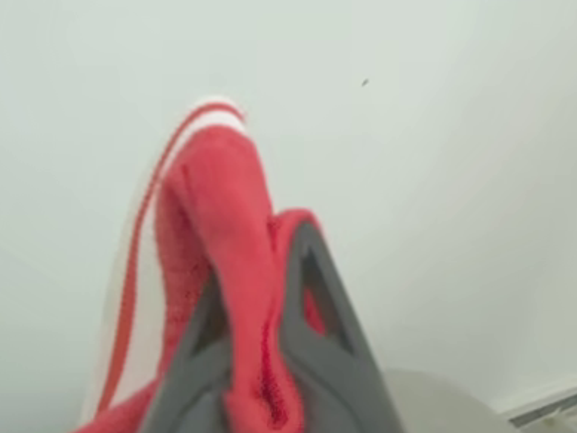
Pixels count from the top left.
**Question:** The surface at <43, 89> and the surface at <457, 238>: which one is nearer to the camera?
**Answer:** The surface at <43, 89>

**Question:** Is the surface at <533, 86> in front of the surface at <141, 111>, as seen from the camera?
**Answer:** No

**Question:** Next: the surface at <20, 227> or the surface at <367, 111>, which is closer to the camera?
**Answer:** The surface at <20, 227>

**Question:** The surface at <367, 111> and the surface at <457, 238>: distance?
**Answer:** Roughly 21 cm

